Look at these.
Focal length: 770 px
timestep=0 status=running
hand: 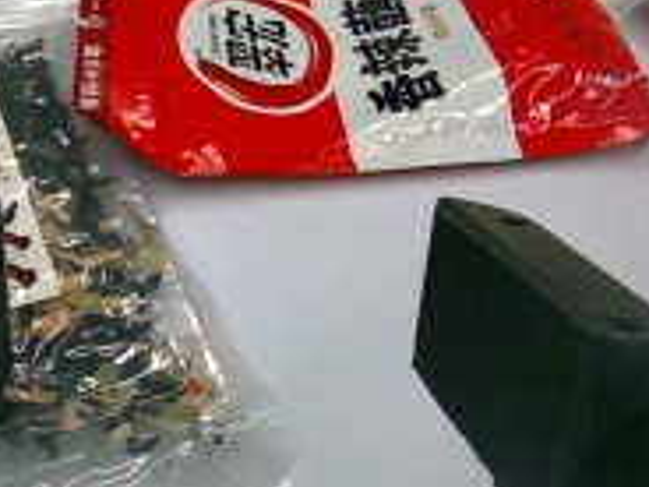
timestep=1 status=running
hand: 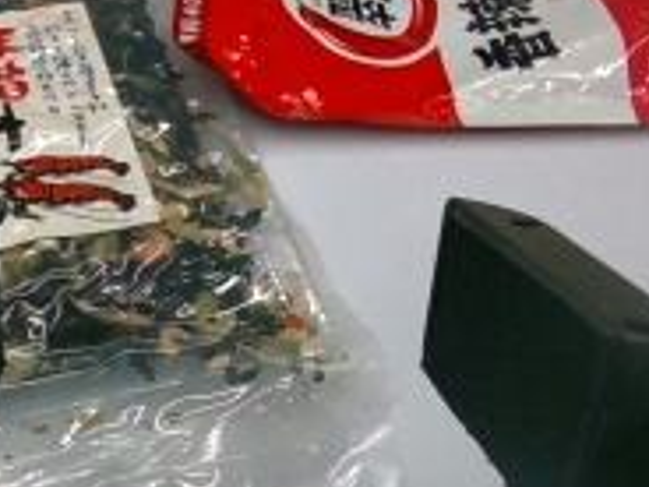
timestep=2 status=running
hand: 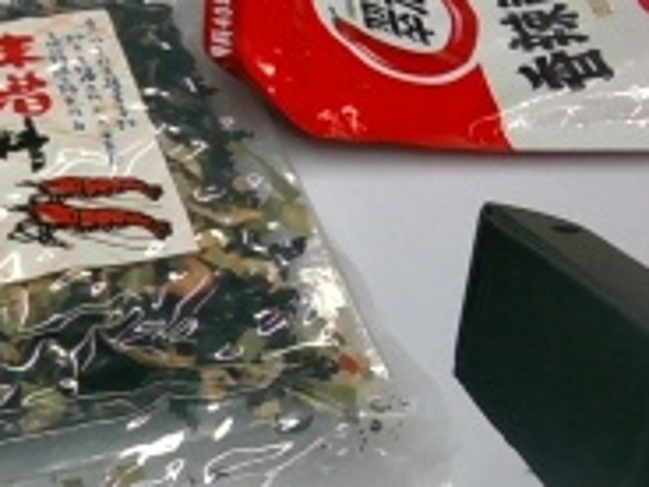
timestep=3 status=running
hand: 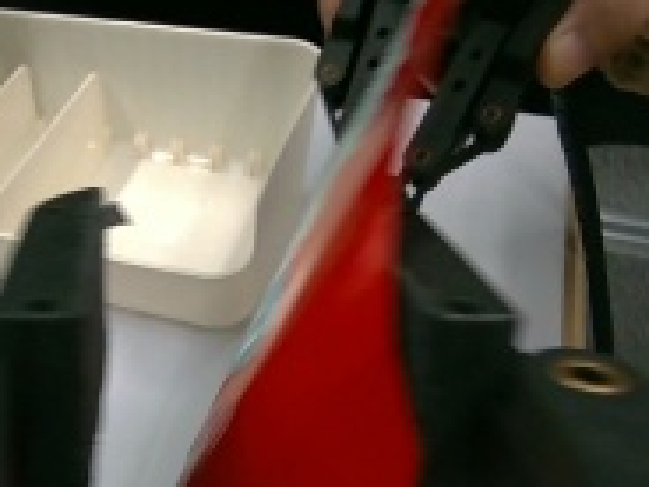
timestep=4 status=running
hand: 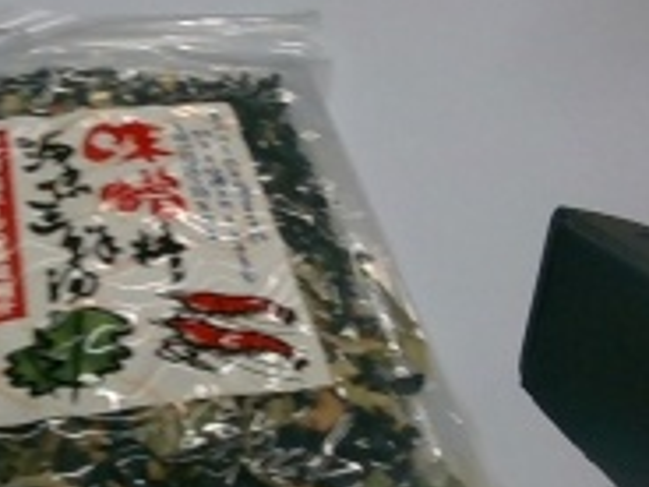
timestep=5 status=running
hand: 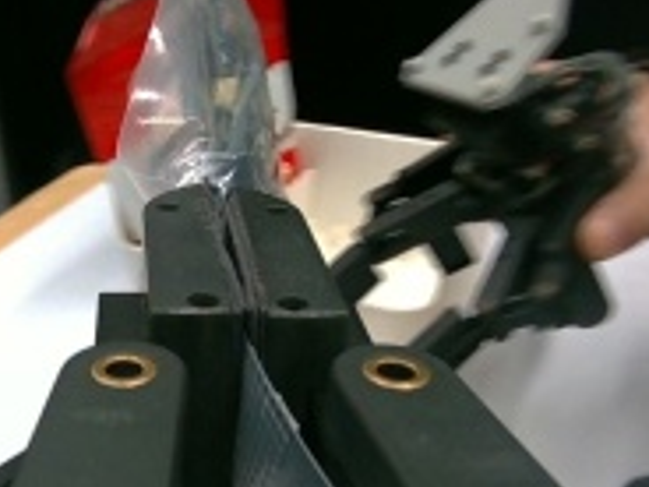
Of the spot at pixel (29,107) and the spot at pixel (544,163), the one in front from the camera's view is the spot at pixel (544,163).
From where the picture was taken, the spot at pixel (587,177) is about 32 centimeters away.
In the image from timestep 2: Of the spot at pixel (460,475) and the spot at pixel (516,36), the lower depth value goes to the spot at pixel (460,475).
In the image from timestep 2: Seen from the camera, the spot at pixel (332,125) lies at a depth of 25 centimeters.
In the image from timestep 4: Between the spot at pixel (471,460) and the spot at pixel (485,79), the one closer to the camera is the spot at pixel (471,460).
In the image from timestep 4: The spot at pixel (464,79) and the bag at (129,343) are 21 centimeters apart.
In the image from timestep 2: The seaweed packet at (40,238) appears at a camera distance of 19 centimeters.
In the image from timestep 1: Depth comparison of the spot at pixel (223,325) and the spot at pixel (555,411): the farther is the spot at pixel (223,325).
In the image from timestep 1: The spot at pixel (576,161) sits 28 centimeters from the camera.
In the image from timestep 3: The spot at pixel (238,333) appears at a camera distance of 40 centimeters.
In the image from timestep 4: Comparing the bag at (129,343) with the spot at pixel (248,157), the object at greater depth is the spot at pixel (248,157).
